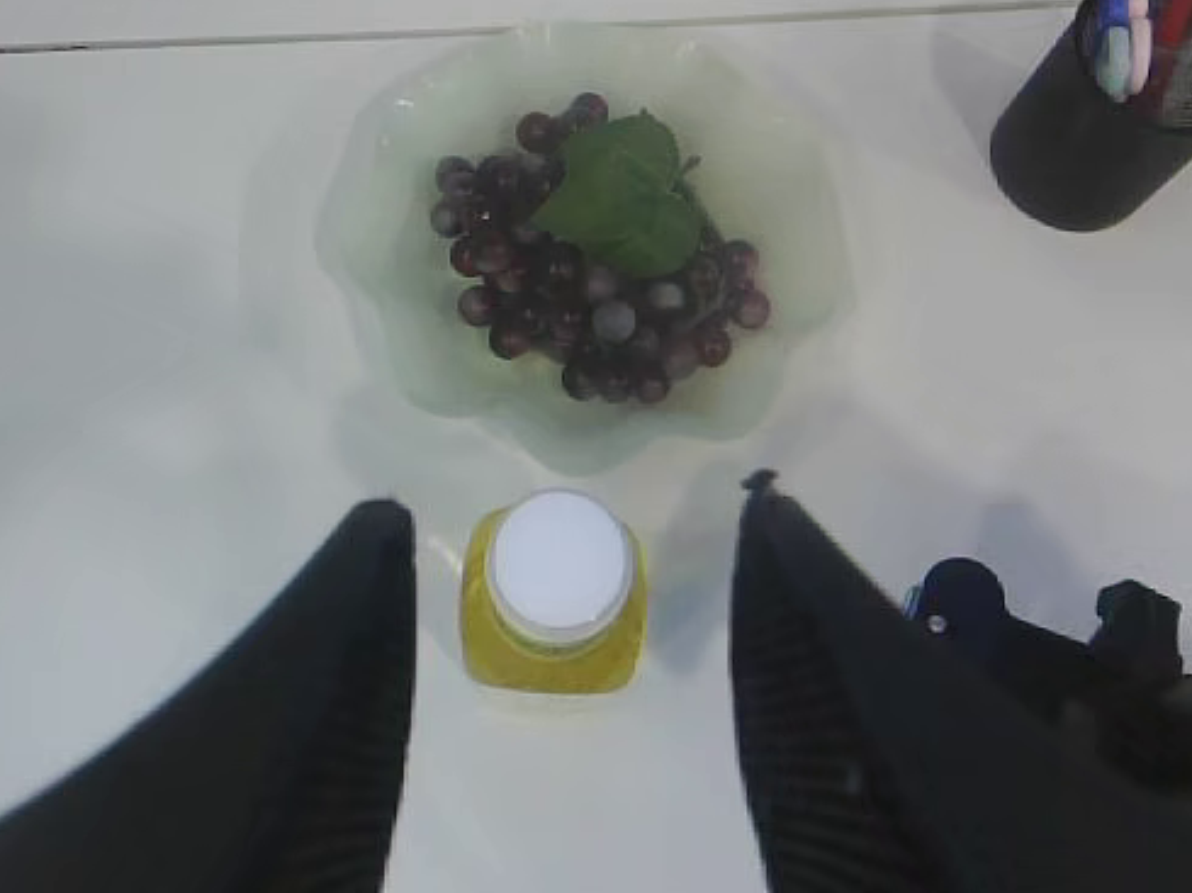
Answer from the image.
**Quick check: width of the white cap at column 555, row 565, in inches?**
1.6

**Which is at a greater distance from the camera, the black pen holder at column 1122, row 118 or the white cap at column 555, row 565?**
black pen holder

